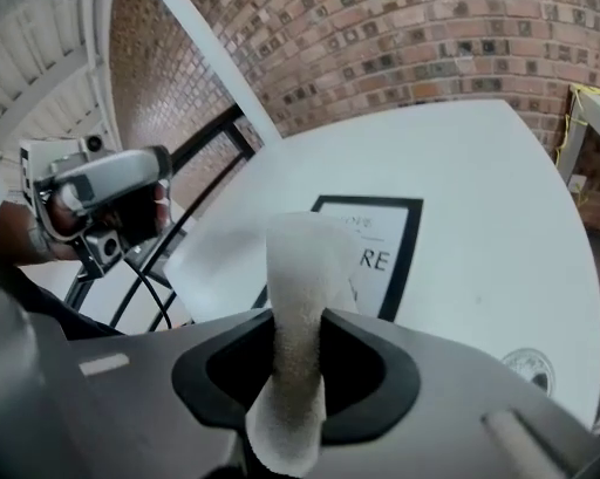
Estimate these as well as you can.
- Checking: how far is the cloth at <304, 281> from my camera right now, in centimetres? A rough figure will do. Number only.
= 10
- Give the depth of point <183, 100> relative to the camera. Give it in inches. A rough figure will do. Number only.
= 39
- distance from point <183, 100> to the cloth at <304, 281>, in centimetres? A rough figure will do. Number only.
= 170
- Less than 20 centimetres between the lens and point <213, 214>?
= no
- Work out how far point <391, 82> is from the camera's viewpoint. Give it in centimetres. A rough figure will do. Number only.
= 45
